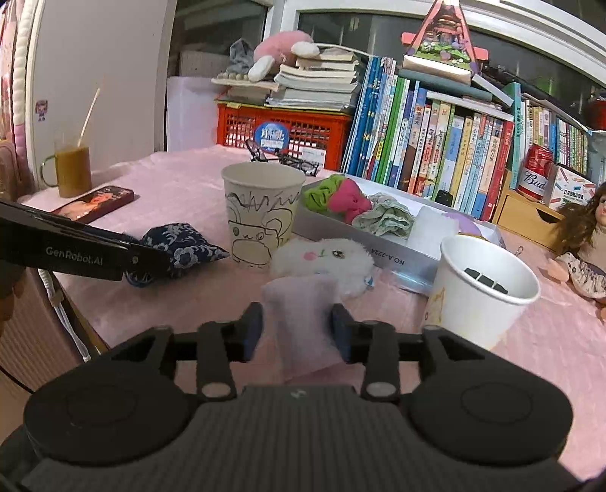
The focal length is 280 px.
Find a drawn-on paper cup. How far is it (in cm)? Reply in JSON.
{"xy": [261, 216], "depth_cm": 22.8}
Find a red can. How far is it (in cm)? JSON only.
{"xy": [536, 170], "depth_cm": 40.1}
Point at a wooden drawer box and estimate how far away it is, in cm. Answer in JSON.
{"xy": [527, 212], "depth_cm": 44.6}
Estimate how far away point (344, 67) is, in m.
0.545
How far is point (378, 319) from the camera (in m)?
0.223
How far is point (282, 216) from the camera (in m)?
0.236
